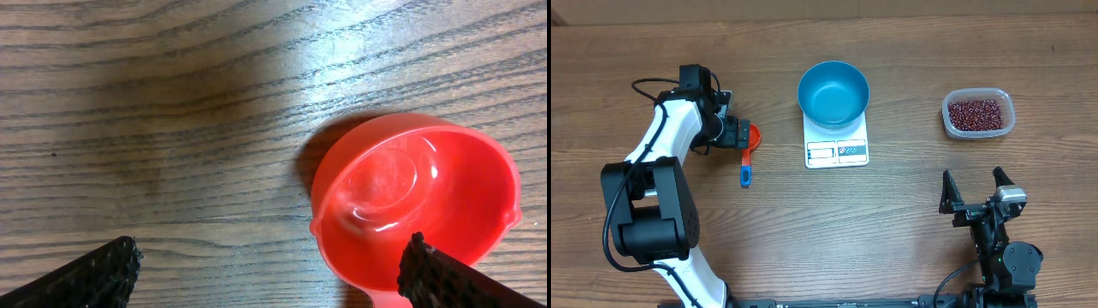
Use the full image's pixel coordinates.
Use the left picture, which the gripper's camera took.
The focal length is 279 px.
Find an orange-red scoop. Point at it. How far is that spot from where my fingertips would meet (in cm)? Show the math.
Where the fingertips would meet: at (271, 253), depth ≈ 9.5 cm
Orange-red scoop: at (419, 197), depth ≈ 11.5 cm
Forward = object depth - fingertip depth = 11.5 - 9.5 = 2.0 cm
Right of the fingertips ≈ 6.1 cm
Down from the fingertips ≈ -1.6 cm
Total distance = sqrt(forward^2 + right^2 + down^2) = sqrt(2.0^2 + 6.1^2 + (-1.6)^2) = 6.6 cm
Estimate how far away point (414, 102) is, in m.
0.109
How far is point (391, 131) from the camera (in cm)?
8.0
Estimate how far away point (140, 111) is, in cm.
10.6
